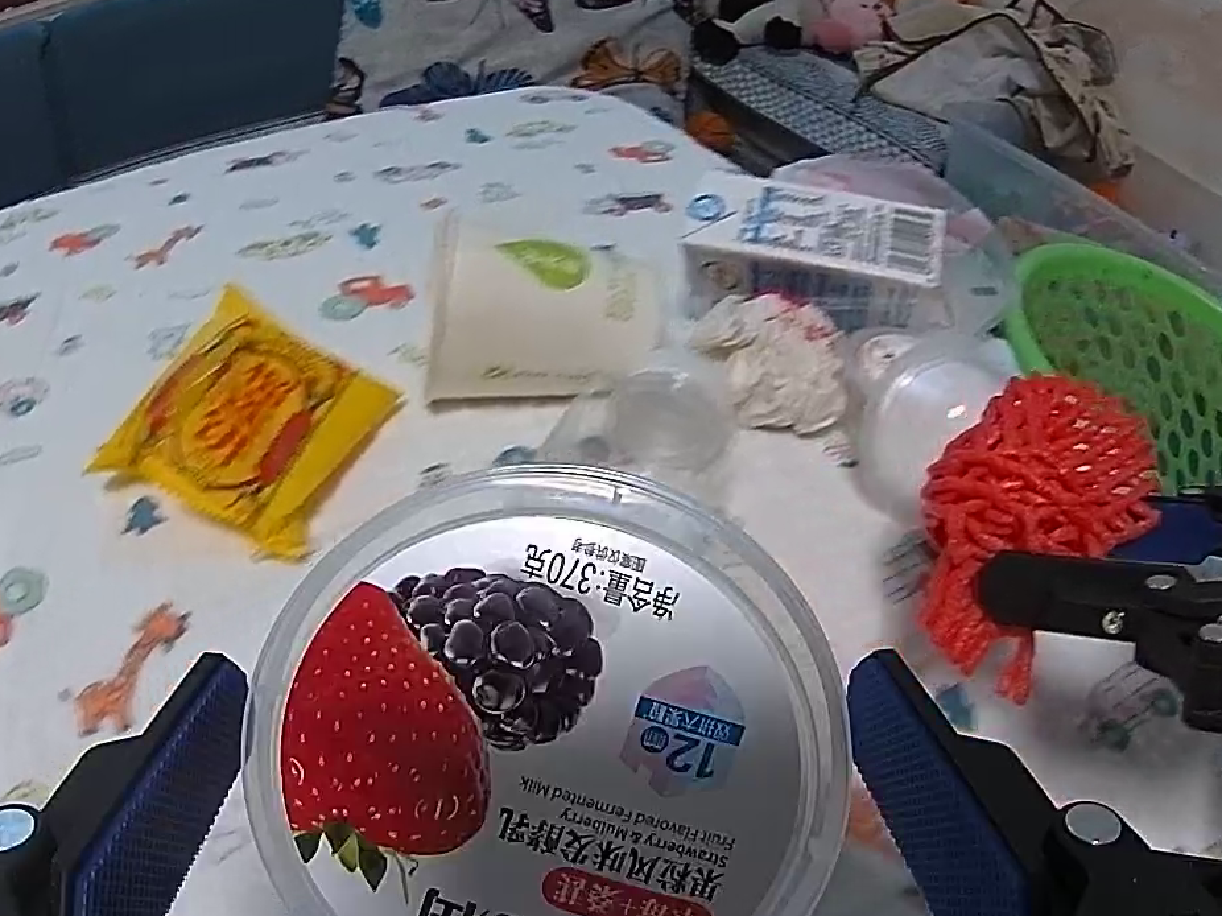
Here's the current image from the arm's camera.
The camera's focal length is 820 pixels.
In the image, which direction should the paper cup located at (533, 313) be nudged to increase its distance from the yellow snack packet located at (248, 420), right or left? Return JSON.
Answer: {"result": "right"}
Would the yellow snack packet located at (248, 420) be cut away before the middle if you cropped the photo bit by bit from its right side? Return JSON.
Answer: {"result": "no"}
